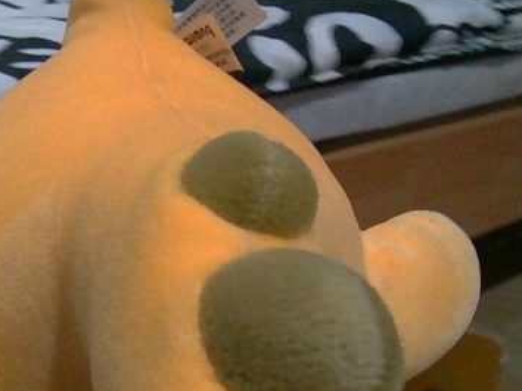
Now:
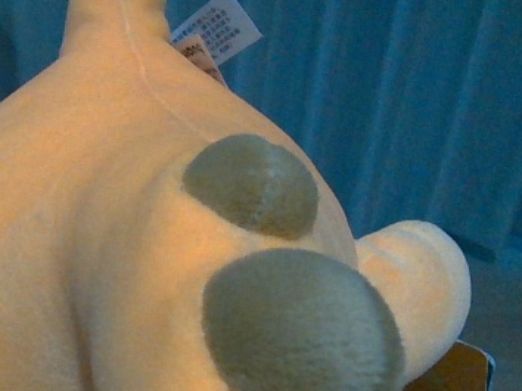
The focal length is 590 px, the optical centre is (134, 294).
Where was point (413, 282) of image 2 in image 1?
[415, 278]
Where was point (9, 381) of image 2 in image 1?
[11, 376]
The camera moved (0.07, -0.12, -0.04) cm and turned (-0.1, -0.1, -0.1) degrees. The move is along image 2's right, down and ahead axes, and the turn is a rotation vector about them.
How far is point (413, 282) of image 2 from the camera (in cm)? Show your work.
In image 1: (415, 278)
Lens distortion: small
Without the rotation = (415, 278) rotated by (0.1, 0.1, 0.1) degrees = (416, 277)
Disparity in y = 277 − 282 = -5 px, too small to triangulate
Estimated depth ≈ 15.4 cm
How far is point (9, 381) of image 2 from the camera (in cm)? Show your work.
In image 1: (11, 376)
Lens distortion: small
Without the rotation = (11, 376) rotated by (0.1, 0.1, 0.1) degrees = (12, 375)
Disparity in y = 375 − 381 = -6 px, too small to triangulate
Estimated depth ≈ 11.8 cm
